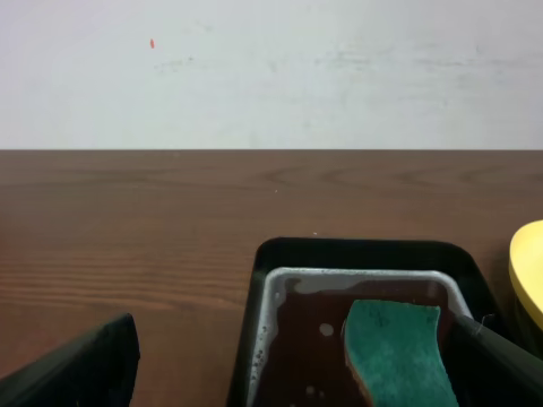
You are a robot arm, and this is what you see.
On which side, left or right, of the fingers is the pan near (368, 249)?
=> Right
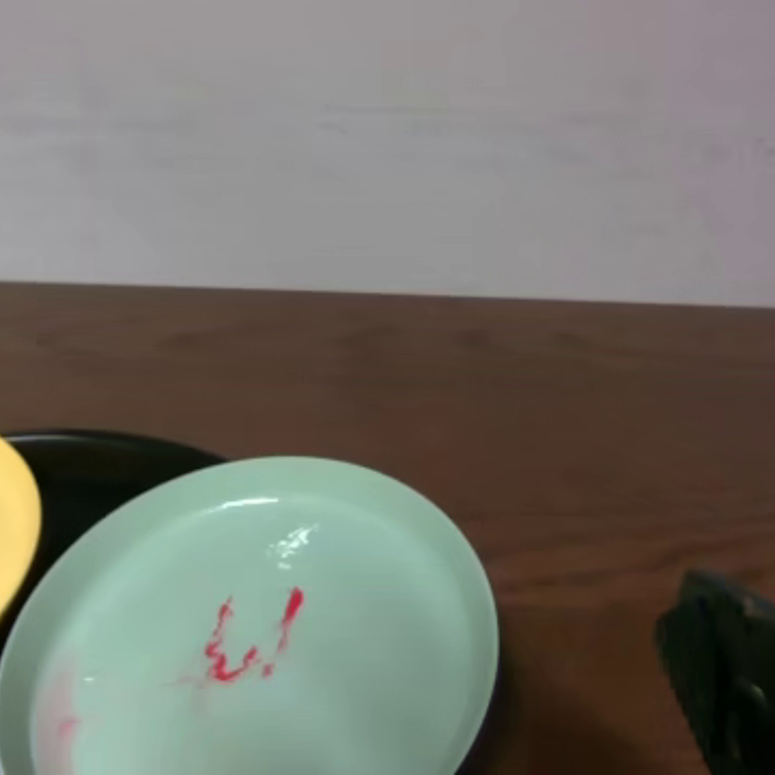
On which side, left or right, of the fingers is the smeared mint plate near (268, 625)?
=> Left
